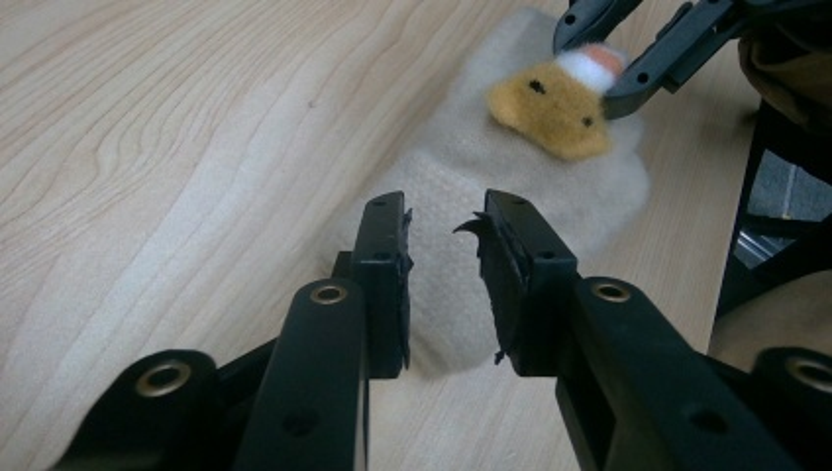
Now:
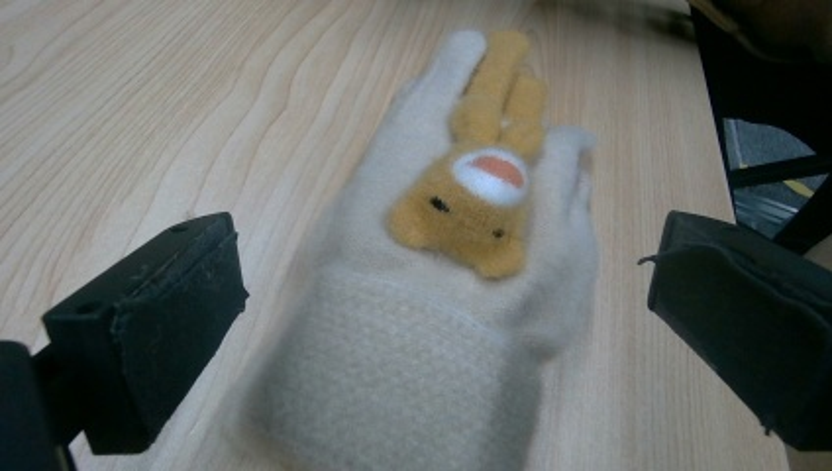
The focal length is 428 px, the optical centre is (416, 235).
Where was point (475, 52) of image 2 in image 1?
hidden
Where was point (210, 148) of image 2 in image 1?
[335, 57]
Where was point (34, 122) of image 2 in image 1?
[210, 0]
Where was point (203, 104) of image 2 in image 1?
[334, 20]
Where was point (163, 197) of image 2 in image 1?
[295, 85]
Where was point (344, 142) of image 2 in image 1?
[437, 81]
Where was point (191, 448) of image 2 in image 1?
[290, 262]
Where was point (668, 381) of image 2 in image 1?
hidden
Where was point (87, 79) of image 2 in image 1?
out of view
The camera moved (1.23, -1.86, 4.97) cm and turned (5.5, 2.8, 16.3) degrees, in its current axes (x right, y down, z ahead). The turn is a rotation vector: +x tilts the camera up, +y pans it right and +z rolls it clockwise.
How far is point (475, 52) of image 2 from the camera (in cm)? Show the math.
Match in image 1: hidden, so can't triangulate
Estimated depth ~ 18.3 cm
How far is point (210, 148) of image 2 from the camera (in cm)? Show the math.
Match in image 1: (335, 57)
Lens distortion: small
With the camera's turn undone = (335, 57) rotated by (-5.5, -2.8, -16.3) degrees = (276, 133)
Disparity in x = 276 - 210 = 66 px
Pixels from centre = 276 - 416 = -140 px
Depth = (focal length * move right - pixels from centre * move ahead) / disparity = (428 * 1.23 - (-140) * 4.97) / 66 = (526.44 - (-695.8)) / 66 = 1222.24 / 66 = 18.5 cm
